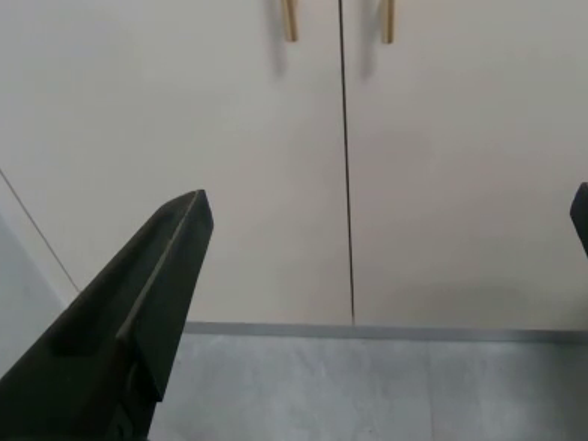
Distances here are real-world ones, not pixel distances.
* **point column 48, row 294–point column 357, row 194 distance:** 43.5 cm
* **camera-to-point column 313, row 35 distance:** 39.0 cm
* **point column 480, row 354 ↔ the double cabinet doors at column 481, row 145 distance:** 38.9 cm
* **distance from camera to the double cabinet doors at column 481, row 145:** 43.4 cm
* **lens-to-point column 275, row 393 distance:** 70.5 cm
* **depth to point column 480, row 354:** 69.8 cm
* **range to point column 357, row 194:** 49.3 cm
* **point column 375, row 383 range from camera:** 69.2 cm
